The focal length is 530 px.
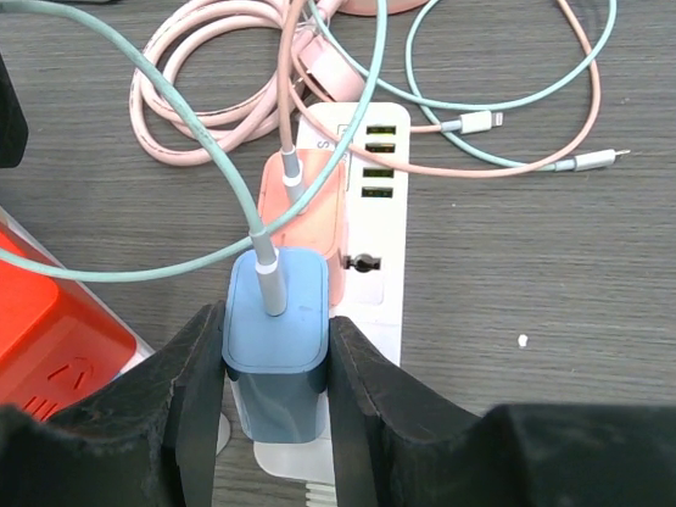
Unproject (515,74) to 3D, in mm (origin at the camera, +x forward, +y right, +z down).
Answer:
(276, 89, -90)

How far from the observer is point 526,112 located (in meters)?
0.266

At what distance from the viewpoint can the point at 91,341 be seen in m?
0.168

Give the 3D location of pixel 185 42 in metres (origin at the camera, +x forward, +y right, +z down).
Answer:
(0.297, -0.088, -0.121)

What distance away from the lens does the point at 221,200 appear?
0.257 metres

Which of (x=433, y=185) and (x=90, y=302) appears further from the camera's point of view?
(x=433, y=185)

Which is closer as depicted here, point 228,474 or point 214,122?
point 228,474

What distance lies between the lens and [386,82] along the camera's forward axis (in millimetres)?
280

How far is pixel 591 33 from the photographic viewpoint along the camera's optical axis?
0.284 m

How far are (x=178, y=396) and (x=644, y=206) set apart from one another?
227 millimetres

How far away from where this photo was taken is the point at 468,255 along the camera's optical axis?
0.777 ft

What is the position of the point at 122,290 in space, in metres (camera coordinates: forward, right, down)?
(0.240, -0.102, 0.018)

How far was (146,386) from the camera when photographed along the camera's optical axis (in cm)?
8.7

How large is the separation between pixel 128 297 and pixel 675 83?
27.9 cm

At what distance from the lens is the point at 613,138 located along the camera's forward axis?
257mm

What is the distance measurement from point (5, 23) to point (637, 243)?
0.385 m

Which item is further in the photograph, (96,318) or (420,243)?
(420,243)

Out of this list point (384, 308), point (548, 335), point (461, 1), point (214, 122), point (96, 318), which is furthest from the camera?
point (461, 1)

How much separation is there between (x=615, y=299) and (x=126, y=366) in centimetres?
19.7

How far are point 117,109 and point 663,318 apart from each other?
28.3cm

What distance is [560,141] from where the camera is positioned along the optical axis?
0.846 feet

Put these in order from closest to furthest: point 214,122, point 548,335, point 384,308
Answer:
point 384,308 → point 548,335 → point 214,122

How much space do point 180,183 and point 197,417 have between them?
186 millimetres
